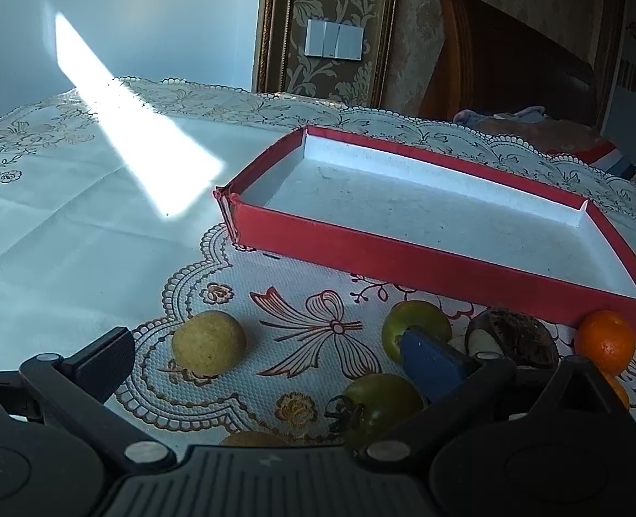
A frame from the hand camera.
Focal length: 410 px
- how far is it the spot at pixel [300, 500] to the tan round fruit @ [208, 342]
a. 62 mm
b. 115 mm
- b
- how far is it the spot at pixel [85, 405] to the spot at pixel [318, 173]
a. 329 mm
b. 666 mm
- a
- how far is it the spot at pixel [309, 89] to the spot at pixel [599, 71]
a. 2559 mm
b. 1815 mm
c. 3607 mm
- a
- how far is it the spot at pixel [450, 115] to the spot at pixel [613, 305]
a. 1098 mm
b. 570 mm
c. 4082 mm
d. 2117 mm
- a
